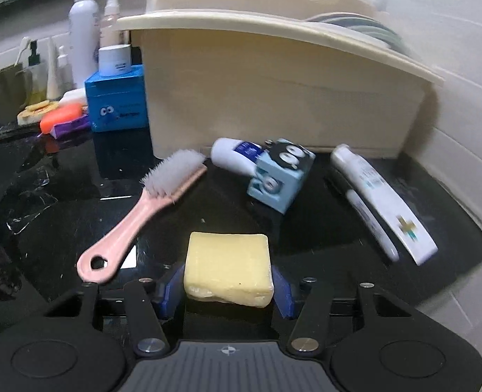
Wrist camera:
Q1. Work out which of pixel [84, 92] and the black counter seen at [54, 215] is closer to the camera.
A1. The black counter seen at [54, 215]

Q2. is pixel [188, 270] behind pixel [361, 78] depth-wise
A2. No

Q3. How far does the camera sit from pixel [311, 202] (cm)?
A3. 24.3 centimeters

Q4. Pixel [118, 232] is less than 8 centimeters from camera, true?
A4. No

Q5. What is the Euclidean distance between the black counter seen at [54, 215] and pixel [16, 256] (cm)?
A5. 5.3 centimeters

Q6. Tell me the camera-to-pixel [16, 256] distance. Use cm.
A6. 14.8 centimeters

